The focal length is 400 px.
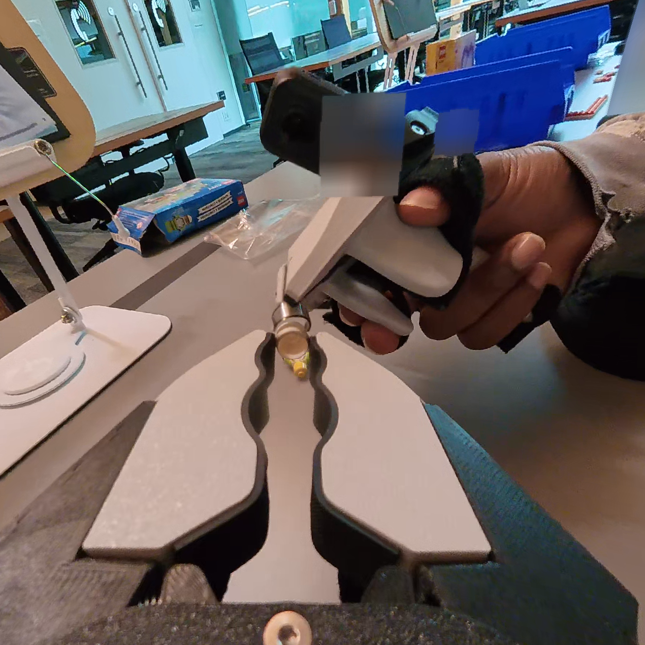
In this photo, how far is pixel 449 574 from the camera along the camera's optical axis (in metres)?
0.06

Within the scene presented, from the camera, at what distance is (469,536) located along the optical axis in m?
0.06

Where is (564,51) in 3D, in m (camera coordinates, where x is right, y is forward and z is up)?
(0.399, 0.751, 0.442)

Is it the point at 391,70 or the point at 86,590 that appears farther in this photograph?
the point at 391,70

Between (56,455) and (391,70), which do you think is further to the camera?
(391,70)

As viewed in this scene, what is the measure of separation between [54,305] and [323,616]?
0.57 m

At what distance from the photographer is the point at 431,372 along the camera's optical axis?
277 millimetres

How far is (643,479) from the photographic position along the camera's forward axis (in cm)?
19.2

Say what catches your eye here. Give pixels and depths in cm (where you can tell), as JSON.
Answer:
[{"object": "clear bag", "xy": [257, 230]}, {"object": "small metallic cylinder", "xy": [290, 327], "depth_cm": 13.7}, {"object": "lego box", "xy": [180, 209], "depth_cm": 59.6}, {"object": "grey table", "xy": [538, 480], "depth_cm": 19.9}, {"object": "white stand", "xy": [27, 383], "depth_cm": 33.3}]

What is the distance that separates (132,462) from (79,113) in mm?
405

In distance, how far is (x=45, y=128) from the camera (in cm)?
32.0

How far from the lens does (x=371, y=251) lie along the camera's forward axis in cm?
15.4

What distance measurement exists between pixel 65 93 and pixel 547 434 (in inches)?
18.09

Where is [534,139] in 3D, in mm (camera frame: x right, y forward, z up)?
(314, 656, 266)

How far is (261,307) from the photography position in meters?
0.39

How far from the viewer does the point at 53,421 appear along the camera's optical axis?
0.29 m

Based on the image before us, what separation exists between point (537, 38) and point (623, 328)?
1.19 metres
